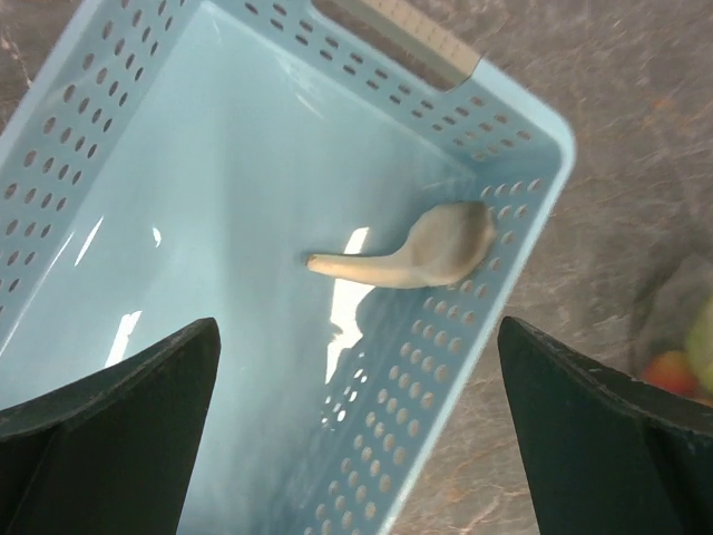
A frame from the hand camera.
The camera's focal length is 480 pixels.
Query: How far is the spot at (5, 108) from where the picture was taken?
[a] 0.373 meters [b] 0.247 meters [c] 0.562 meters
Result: [b]
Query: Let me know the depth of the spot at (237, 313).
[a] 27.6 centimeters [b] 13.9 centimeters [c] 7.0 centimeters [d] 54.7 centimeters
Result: [a]
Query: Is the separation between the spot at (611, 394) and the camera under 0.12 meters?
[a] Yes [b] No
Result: [a]
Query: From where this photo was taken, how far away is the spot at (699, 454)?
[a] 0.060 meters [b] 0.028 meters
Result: [a]
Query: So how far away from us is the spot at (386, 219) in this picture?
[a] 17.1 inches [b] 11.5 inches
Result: [b]
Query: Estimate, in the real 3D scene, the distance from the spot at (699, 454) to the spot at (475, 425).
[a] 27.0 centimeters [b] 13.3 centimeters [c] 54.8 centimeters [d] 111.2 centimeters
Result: [a]
